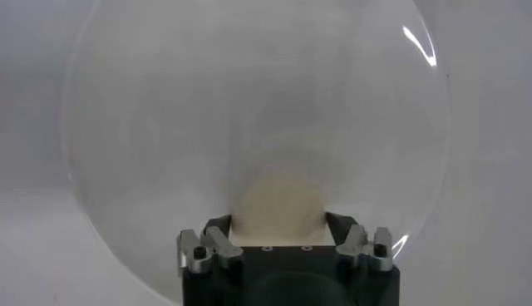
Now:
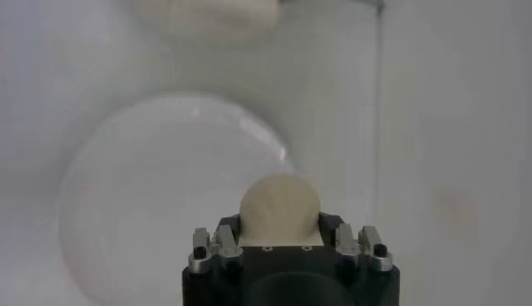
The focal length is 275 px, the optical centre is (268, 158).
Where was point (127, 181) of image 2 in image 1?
[172, 86]
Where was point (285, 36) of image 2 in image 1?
out of view
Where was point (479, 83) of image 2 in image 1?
out of view
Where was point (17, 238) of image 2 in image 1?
[15, 170]
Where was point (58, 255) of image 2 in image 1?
[77, 200]
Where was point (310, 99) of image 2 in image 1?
out of view
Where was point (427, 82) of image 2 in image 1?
out of view
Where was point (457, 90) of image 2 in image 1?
out of view
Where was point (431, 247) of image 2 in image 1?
out of view
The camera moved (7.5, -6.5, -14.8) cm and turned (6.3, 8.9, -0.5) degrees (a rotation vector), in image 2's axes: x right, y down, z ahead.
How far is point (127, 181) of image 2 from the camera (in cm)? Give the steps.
Same point in image 1: (172, 86)
Lens distortion: small
With the camera's turn undone = (172, 86) rotated by (-6.3, -8.9, 0.5) degrees = (124, 113)
Parallax in y = 113 - 181 = -68 px
Pixels from centre = 113 - 158 = -45 px
Depth = (focal length * move down - pixels from centre * move ahead) / parallax = (275 * (-6.5) - (-45) * (-14.8)) / (-68) = (-1787.5 - 666) / (-68) = -2453.5 / (-68) = 36.1 cm
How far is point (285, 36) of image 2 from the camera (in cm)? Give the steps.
Same point in image 1: out of view, so can't triangulate
Depth ~ 44.5 cm
